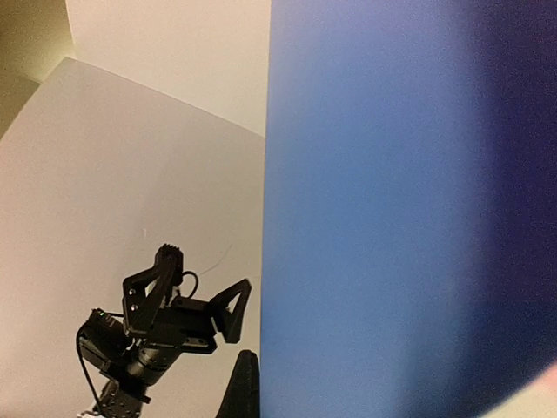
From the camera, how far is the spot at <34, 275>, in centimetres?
Close to 52.9 centimetres.
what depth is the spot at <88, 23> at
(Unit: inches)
The spot at <88, 23> sits about 22.3 inches away.
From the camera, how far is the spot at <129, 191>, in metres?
Estimated at 0.659 metres.
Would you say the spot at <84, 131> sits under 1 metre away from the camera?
Yes.
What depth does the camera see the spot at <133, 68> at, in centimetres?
Close to 69.5 centimetres.
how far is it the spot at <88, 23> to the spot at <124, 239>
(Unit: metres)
That's roughly 0.564 metres.
